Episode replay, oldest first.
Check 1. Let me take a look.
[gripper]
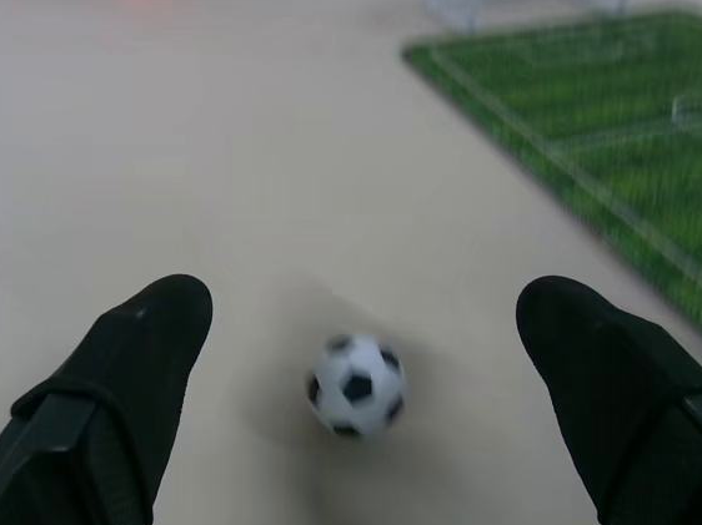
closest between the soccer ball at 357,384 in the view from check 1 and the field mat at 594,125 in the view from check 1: the soccer ball
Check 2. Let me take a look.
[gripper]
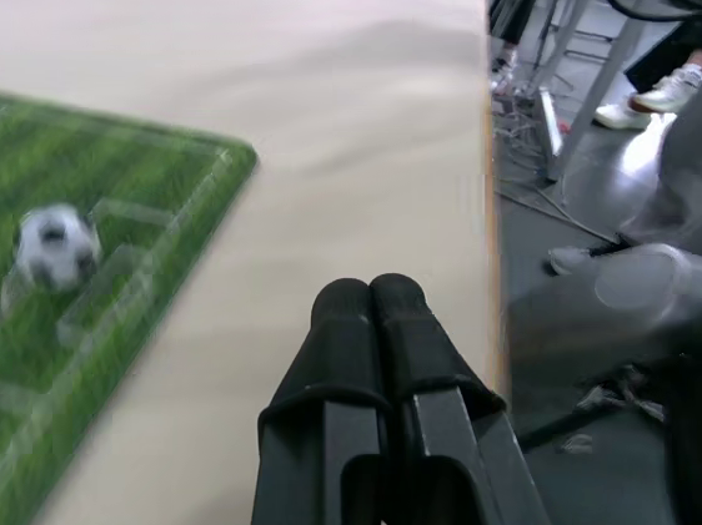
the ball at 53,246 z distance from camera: 15cm
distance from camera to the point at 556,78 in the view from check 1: 26cm
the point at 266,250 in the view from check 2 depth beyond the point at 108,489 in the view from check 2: 7cm
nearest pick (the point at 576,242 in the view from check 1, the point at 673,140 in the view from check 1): the point at 576,242 in the view from check 1
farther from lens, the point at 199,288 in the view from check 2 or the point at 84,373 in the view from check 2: the point at 199,288 in the view from check 2
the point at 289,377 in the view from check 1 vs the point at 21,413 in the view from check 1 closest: the point at 21,413 in the view from check 1
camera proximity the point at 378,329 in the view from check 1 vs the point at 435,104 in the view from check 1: the point at 378,329 in the view from check 1
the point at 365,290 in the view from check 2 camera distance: 9cm
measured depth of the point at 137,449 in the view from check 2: 12cm
